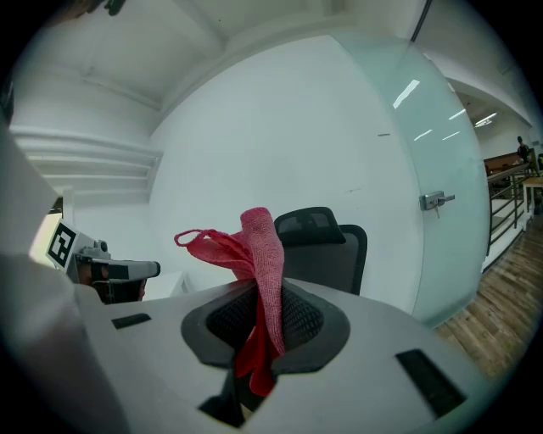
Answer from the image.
From where the camera stands, is the cloth at column 260, row 254 or the chair at column 327, row 251 closer?
Answer:
The cloth
From where the camera stands, is point column 367, row 228 or point column 176, row 289 closer?
Answer:
Point column 367, row 228
From where the camera stands, is point column 241, row 166 or point column 348, row 164 closer?
Answer:
Point column 348, row 164
From where the camera stands, is point column 353, row 243 or point column 225, row 147 closer?
Answer:
Point column 353, row 243
Can you measure the chair at column 327, row 251 to the cloth at column 260, row 254?
Answer:
Roughly 561mm
Is point column 329, row 197 at less than 1500mm from the camera?
Answer:
Yes
